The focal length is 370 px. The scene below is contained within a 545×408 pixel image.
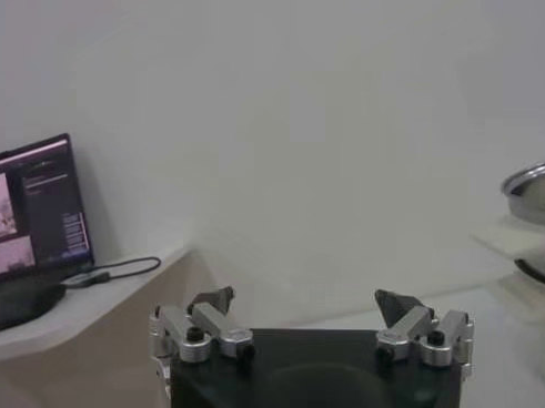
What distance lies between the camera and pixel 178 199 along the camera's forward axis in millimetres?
694

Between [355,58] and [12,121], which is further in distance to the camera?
[12,121]

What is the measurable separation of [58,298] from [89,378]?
40.4cm

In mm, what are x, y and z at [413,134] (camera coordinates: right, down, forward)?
(236, -116, 598)

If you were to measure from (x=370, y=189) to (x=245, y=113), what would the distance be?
0.255 m

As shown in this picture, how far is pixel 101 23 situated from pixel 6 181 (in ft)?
1.168

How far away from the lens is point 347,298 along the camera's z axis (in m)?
0.655

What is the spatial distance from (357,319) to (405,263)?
12.9 centimetres

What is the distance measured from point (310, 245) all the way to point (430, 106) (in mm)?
310

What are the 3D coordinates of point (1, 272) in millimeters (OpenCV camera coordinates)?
(-532, 134, 740)

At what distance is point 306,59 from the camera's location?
61.7 cm

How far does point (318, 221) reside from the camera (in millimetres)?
648

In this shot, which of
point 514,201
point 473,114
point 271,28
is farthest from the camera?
point 271,28

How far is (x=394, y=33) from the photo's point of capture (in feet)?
1.910

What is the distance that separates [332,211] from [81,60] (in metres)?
0.546

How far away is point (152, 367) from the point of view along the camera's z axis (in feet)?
2.470

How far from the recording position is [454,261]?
61.1cm

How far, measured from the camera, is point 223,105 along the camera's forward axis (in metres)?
0.656

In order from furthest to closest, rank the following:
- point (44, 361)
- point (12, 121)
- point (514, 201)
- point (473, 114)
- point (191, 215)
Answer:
point (44, 361), point (12, 121), point (191, 215), point (473, 114), point (514, 201)

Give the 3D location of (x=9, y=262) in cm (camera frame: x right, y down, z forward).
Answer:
(-51.4, 11.4, 73.6)

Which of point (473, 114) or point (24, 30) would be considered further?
point (24, 30)

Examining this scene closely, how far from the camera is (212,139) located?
66.8cm

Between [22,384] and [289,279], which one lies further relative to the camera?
[22,384]
